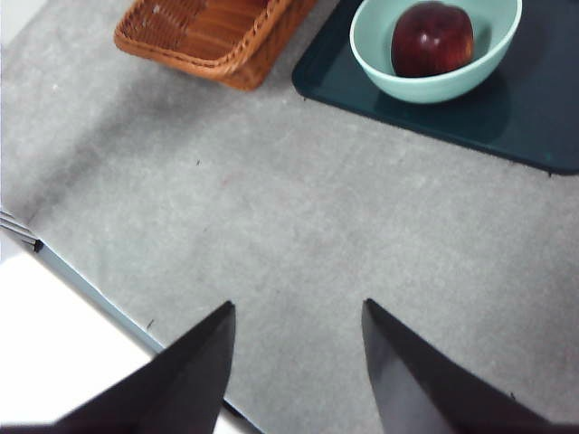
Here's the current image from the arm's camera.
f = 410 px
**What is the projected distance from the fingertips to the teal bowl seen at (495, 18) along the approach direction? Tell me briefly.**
Around 23.8 centimetres to go.

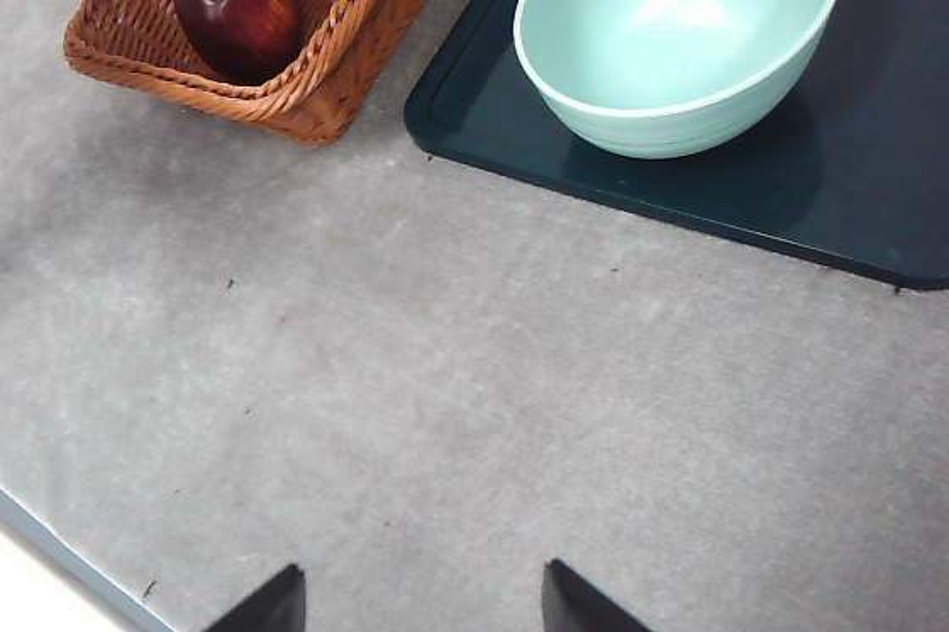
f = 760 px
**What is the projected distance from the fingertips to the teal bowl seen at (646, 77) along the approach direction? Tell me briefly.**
Around 27.6 centimetres to go.

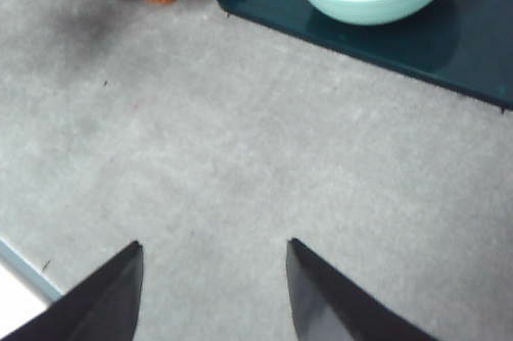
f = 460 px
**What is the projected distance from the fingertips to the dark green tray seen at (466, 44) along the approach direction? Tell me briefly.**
Around 20.7 centimetres to go.

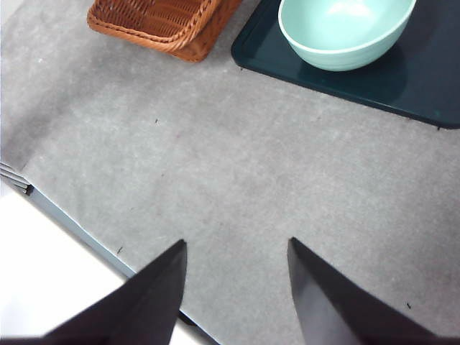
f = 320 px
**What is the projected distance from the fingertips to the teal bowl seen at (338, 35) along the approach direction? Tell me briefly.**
Around 27.6 centimetres to go.

